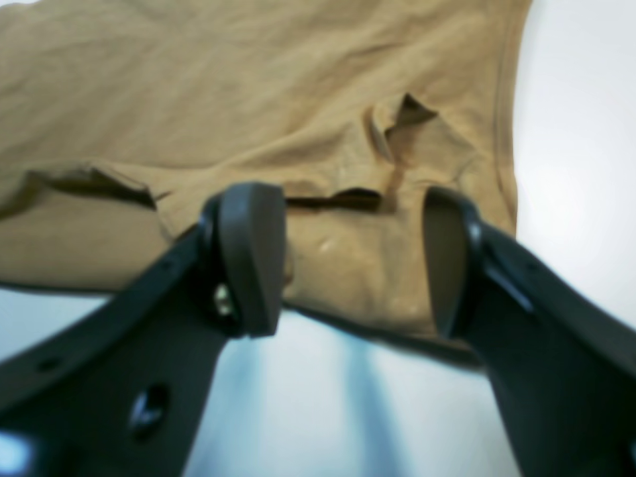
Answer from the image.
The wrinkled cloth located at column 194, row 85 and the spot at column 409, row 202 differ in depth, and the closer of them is the spot at column 409, row 202.
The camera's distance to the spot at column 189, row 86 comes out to twenty-seven centimetres.
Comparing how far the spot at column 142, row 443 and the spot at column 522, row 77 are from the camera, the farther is the spot at column 522, row 77.
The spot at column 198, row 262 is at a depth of nine centimetres.
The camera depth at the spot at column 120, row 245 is twenty-four centimetres.
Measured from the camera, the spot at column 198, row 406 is eight centimetres away.
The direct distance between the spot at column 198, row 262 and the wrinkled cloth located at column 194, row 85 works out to twenty-two centimetres.
